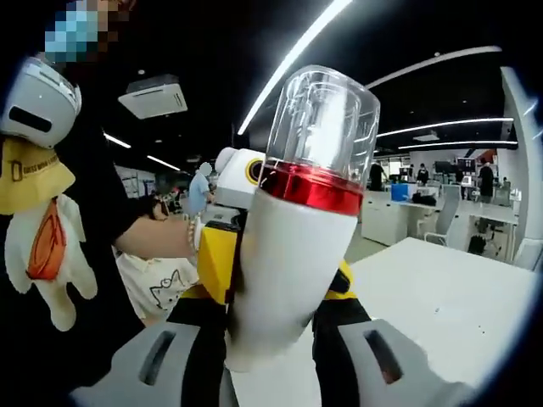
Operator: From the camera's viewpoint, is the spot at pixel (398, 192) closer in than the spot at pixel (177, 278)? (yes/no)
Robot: No
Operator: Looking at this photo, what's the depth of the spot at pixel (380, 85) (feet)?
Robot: 7.2 feet
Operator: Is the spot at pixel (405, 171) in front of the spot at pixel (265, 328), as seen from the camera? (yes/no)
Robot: No
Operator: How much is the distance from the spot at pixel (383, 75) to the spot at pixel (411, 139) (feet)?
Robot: 11.7 feet
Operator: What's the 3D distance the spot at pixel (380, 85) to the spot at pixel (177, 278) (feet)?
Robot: 12.3 feet
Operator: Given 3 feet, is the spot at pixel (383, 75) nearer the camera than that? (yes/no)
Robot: No
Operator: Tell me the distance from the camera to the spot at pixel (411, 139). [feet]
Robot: 13.6 feet
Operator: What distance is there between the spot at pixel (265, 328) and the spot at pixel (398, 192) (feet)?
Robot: 9.9 feet
